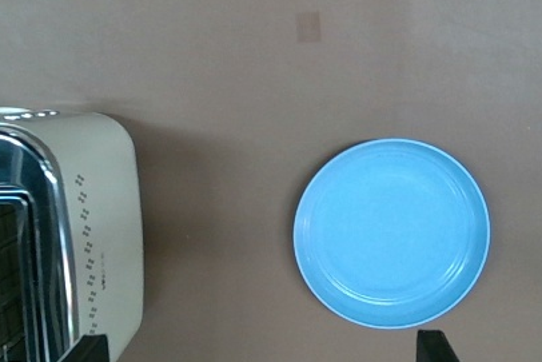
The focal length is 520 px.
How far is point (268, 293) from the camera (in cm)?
55.6
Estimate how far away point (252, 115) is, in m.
0.533
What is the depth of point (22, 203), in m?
0.359
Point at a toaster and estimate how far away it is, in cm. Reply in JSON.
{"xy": [30, 190], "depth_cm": 35.7}
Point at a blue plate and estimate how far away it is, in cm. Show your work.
Location: (391, 237)
Edge pixels: (294, 233), (489, 233)
Size in pixels = 489 - 294 = 195 px
Actual size ~ 19.9 cm
Distance from the camera = focal length * actual size / size in pixels = 520 * 19.9 / 195 = 53.1 cm
